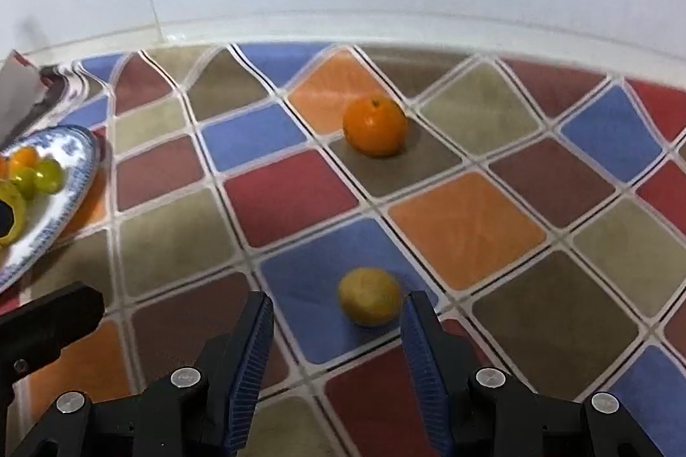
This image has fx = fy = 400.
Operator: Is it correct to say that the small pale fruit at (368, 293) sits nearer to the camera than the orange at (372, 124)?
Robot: yes
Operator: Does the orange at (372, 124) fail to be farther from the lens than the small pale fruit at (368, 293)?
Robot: no
